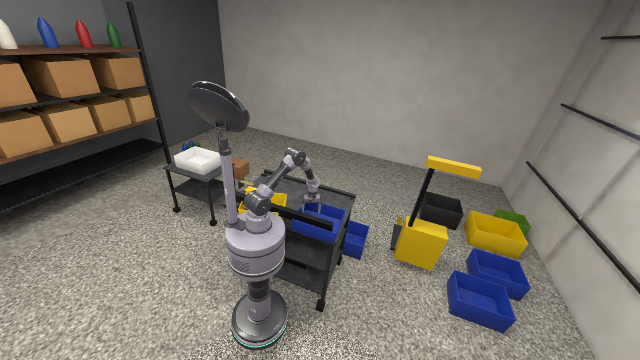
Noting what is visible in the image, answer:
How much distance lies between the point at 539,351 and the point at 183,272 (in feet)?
10.699

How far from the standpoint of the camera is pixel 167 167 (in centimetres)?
276.9

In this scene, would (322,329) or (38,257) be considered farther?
(38,257)

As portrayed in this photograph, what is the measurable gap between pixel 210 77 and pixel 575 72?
6.074 m

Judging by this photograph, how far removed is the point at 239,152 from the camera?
467.2 cm

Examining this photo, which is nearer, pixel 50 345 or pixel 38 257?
pixel 50 345

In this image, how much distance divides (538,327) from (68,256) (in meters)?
4.544

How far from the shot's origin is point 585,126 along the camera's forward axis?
2.892m

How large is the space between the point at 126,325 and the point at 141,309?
136 mm

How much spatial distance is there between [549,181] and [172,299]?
4622mm

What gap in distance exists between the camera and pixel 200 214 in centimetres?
309.3

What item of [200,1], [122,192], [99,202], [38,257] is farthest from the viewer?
[200,1]

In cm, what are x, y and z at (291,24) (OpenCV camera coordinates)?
(-52.4, -286.0, 447.4)

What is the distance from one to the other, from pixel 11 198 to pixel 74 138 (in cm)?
81.0

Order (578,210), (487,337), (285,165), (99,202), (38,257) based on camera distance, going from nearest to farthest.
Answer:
(285,165), (487,337), (38,257), (578,210), (99,202)

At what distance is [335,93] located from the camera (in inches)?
188.18

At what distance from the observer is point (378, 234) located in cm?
310.6

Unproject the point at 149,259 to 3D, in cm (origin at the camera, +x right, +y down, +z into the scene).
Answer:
(-172.3, 80.3, 245.8)

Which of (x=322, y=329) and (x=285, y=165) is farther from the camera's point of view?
(x=322, y=329)

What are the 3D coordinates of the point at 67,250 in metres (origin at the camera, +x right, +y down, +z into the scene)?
(-2.545, 0.711, 2.452)

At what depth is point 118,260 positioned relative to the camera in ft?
7.916

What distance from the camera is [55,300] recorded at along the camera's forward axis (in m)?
2.032

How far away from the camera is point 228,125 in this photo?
1.116m
